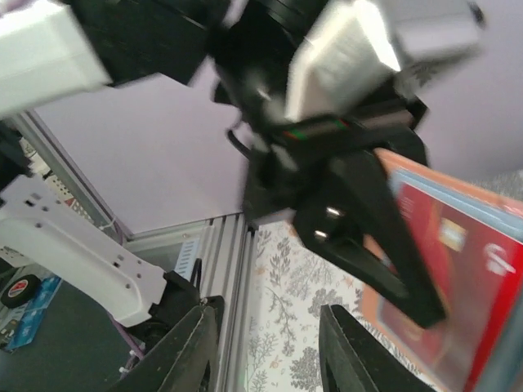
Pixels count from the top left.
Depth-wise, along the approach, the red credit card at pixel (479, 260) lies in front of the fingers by 3 centimetres.
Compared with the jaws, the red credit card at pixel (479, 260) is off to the right.
